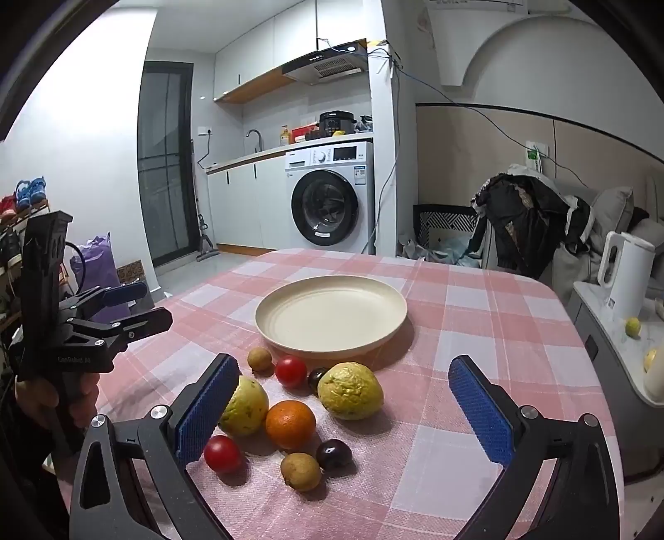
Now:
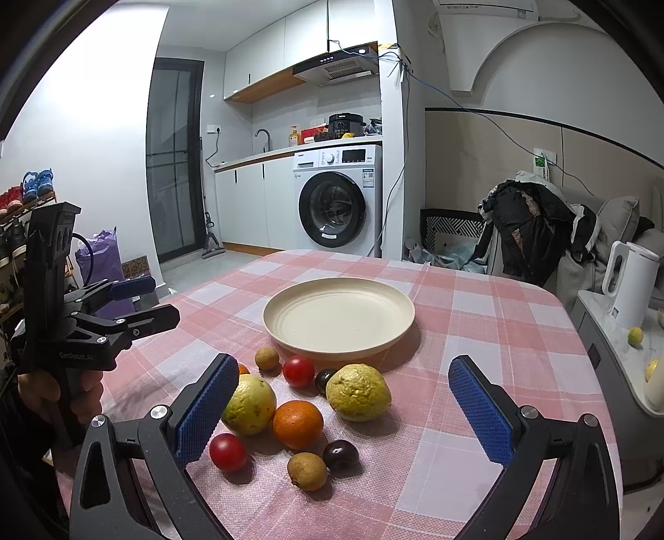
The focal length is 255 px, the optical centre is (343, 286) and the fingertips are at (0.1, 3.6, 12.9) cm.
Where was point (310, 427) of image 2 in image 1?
[302, 427]
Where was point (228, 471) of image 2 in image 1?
[223, 473]
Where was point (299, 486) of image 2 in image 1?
[293, 486]
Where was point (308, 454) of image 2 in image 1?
[300, 454]
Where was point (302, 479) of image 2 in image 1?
[295, 480]
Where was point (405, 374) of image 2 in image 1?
[398, 370]
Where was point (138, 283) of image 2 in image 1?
[130, 289]
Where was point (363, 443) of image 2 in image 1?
[357, 442]
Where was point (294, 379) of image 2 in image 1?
[287, 379]
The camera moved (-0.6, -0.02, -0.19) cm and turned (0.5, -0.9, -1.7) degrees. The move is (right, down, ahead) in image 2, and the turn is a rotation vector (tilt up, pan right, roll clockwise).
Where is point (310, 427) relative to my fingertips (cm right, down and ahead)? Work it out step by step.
Same point in image 1: (302, 427)
Lens distortion: too large to triangulate
Depth ≈ 16.1 cm
Right of the camera ≈ -2.4 cm
Down from the camera ≈ 10.1 cm
Offset = (right, down, depth) − fingertips = (-2.4, 10.1, 16.1) − (0.1, 3.6, 12.9) = (-2.5, 6.5, 3.2) cm
Between the fingers? no
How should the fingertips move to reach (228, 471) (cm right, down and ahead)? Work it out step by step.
Same point in image 1: (223, 473)
Lens distortion: too large to triangulate
Depth ≈ 13.4 cm
Right of the camera ≈ -8.3 cm
Down from the camera ≈ 13.5 cm
Offset = (right, down, depth) − fingertips = (-8.3, 13.5, 13.4) − (0.1, 3.6, 12.9) = (-8.4, 9.9, 0.5) cm
Between the fingers? no
